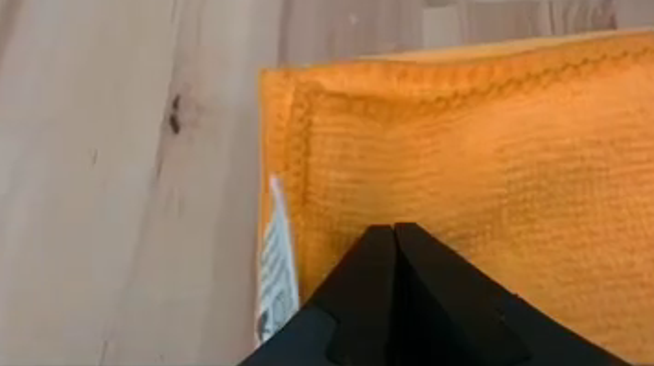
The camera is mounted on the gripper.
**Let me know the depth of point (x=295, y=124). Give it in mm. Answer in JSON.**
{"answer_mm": 123}

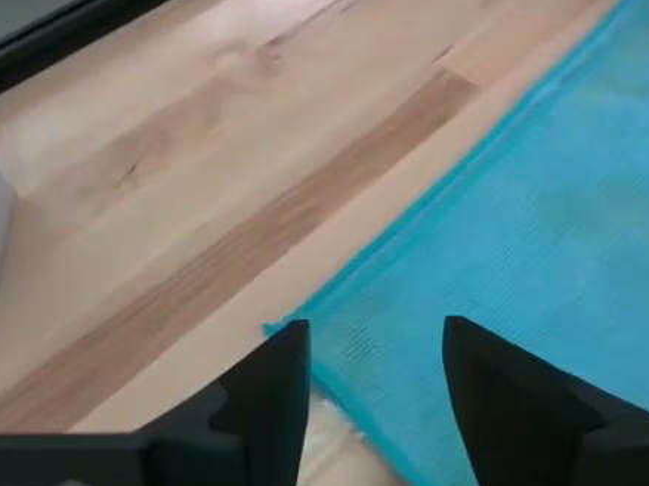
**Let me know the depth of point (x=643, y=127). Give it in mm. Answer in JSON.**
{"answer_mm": 244}

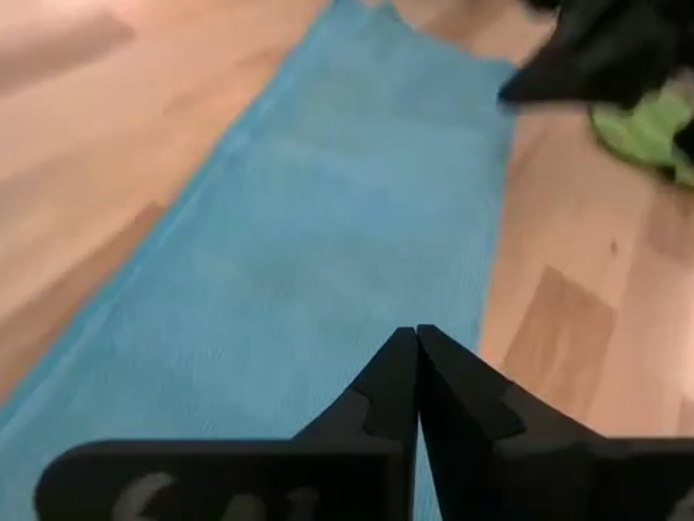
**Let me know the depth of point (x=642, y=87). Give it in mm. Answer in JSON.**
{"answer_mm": 245}

